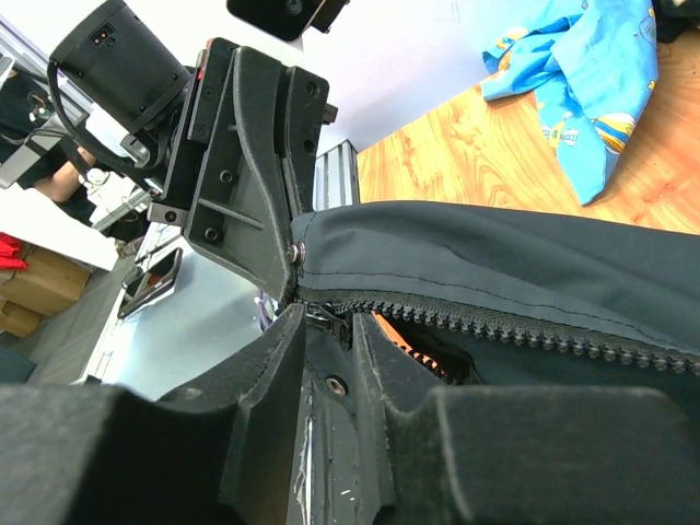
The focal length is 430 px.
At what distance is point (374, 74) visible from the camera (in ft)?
2.149

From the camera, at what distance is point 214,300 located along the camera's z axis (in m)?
0.656

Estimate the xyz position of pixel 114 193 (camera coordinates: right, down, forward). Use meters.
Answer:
(-0.695, -0.199, 1.262)

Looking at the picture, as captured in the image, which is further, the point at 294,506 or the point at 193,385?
the point at 294,506

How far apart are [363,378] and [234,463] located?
36 mm

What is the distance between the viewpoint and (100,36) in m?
0.226

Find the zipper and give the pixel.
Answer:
[491, 325]

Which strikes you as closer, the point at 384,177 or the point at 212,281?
the point at 384,177

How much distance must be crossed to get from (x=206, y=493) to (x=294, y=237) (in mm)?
122

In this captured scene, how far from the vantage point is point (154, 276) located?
0.809 meters

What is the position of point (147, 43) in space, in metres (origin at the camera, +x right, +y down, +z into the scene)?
(-0.114, -0.123, 0.239)

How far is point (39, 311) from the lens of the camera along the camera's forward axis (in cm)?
346.2

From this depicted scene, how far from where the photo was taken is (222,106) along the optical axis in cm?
19.8

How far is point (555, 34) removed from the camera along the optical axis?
499 mm

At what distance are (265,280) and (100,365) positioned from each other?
2.300 ft

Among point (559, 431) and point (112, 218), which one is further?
point (112, 218)

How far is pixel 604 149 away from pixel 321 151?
482 millimetres

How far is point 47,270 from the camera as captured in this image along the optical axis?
3.268 m
